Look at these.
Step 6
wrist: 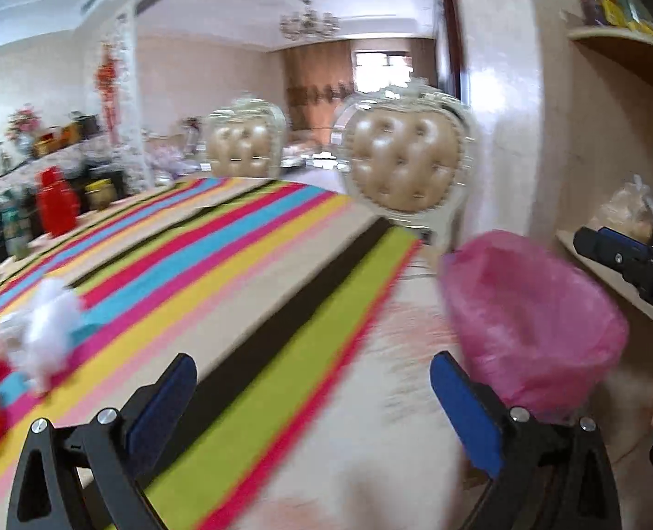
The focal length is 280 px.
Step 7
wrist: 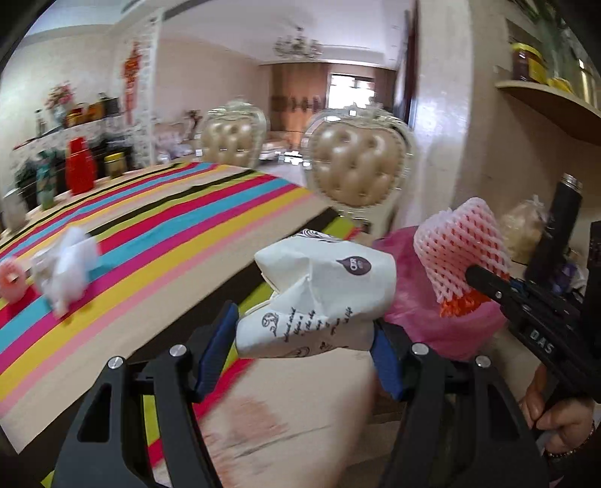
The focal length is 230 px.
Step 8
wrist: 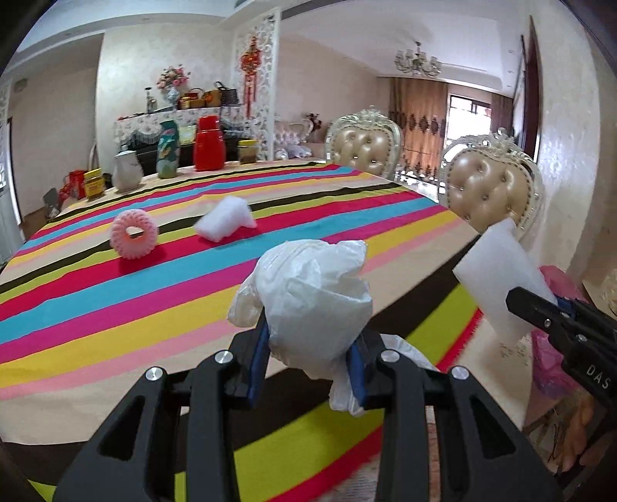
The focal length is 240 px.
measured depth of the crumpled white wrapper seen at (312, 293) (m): 0.089
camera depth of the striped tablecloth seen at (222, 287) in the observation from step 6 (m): 0.324
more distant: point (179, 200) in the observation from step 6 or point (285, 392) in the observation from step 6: point (179, 200) in the observation from step 6
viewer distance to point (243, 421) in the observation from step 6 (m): 0.172
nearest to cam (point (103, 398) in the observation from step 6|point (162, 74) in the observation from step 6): point (103, 398) in the observation from step 6
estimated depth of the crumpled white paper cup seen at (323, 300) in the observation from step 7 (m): 0.093
